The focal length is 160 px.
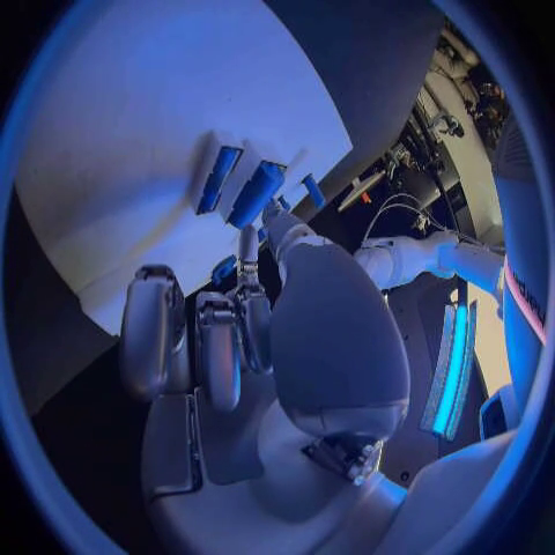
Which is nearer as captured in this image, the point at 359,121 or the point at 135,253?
the point at 135,253

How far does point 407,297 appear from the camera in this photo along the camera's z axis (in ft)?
6.807

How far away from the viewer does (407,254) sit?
31.7 centimetres

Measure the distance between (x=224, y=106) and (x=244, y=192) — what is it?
2.30 inches

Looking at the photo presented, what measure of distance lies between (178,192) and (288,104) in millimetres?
96

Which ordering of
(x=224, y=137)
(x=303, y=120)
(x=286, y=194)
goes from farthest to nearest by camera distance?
1. (x=286, y=194)
2. (x=303, y=120)
3. (x=224, y=137)

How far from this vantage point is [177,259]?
17.1 cm

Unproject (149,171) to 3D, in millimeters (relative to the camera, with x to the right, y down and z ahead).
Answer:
(-71, -48, 65)

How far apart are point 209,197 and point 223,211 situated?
0.028m

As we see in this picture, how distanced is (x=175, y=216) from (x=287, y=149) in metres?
0.117

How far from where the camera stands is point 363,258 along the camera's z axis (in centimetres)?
31.1

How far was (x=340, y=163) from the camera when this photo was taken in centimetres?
28.7

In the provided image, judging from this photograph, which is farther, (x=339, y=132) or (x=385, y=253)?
(x=385, y=253)

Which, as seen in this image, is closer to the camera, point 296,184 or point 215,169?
point 215,169

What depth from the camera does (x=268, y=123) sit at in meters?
0.095

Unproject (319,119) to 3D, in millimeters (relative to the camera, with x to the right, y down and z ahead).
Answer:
(45, -125, 121)

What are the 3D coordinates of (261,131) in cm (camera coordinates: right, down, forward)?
(-0.9, -8.8, 9.8)

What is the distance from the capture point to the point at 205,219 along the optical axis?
0.488 feet

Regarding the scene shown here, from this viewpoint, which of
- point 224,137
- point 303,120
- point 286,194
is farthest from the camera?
point 286,194

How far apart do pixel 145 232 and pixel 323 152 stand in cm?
22.4

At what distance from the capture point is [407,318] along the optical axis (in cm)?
188.5

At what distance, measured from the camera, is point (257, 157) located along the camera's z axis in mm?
99

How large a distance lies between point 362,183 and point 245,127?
5.694 ft
